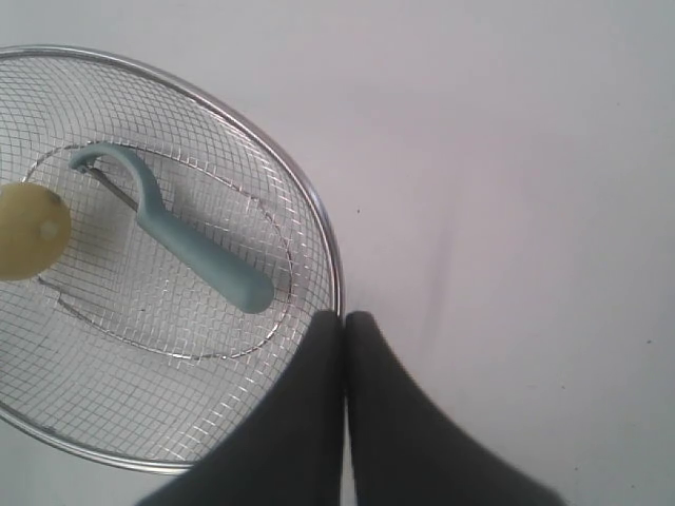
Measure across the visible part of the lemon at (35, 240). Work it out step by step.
Physical span: about 5.5 cm
Endpoints: (35, 185), (35, 274)
Span in pixels = 274 - 185 = 89 px
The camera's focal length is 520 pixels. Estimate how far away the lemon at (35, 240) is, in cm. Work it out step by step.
Distance from the camera = focal length * physical span / span in pixels = 520 * 5.5 / 89 = 32.1 cm
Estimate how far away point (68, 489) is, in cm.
35.0
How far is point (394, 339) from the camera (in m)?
0.292
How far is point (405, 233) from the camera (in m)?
0.289
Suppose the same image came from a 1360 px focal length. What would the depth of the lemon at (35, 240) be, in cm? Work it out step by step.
Distance from the camera = focal length * physical span / span in pixels = 1360 * 5.5 / 89 = 84.0 cm
